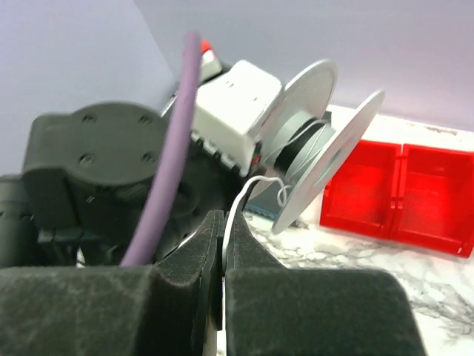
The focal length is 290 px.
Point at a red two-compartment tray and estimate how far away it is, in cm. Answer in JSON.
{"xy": [410, 194], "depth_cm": 56.8}
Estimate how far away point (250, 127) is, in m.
0.181
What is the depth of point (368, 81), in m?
0.648
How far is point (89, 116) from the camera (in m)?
0.146
